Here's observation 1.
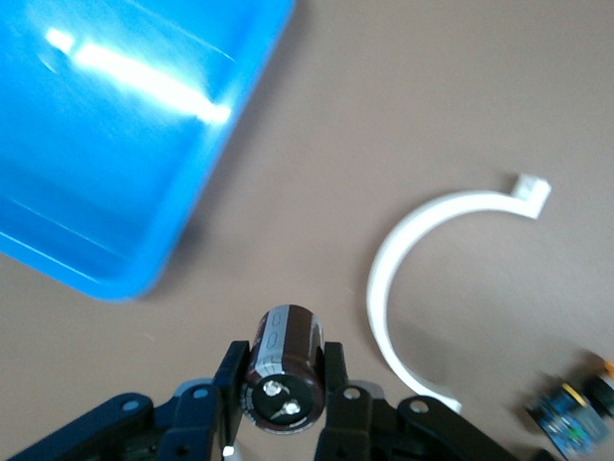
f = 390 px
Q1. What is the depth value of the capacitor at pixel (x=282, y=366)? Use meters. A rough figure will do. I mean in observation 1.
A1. 0.13 m

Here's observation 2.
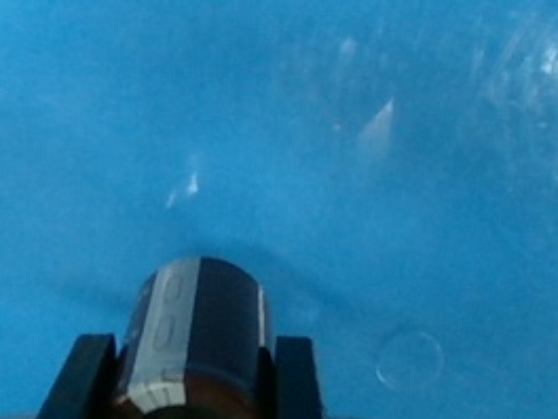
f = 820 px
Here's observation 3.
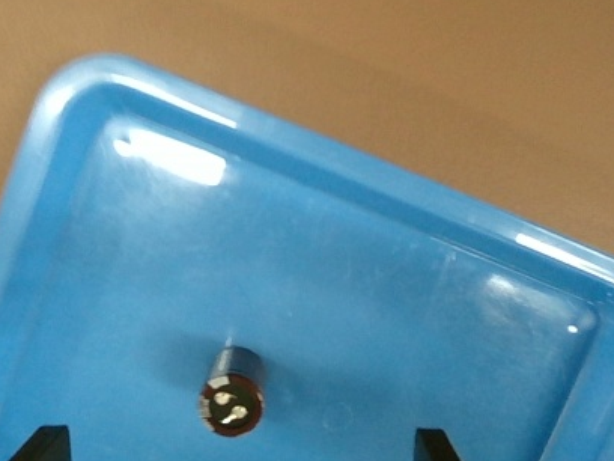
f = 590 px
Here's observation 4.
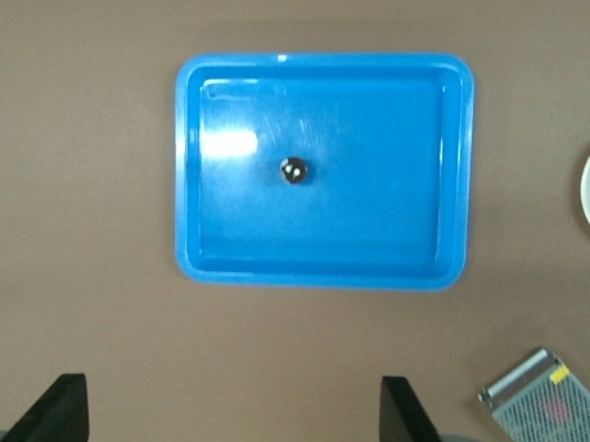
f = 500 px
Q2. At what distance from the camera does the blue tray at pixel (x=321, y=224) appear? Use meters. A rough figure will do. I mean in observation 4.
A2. 0.60 m

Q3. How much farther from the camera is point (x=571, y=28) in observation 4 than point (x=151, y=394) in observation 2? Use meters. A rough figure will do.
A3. 0.45 m

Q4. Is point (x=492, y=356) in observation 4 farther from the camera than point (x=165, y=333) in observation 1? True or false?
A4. True

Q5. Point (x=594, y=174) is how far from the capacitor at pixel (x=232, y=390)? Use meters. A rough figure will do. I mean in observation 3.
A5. 0.22 m

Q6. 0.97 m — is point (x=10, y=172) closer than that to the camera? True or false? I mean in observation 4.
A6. True

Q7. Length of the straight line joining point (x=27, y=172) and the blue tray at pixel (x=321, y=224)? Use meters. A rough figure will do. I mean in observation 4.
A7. 0.37 m

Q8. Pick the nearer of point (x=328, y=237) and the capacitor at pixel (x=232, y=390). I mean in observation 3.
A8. The capacitor at pixel (x=232, y=390)

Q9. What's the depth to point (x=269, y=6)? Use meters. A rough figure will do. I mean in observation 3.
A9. 0.29 m

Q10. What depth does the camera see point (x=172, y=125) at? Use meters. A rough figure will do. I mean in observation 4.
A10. 0.59 m

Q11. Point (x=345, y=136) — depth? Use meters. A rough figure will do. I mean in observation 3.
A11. 0.30 m

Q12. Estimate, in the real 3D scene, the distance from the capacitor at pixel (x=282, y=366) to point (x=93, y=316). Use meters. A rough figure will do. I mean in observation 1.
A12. 0.23 m

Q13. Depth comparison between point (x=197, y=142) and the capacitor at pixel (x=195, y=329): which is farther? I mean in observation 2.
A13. Point (x=197, y=142)

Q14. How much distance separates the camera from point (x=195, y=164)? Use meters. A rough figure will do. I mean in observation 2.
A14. 0.19 m

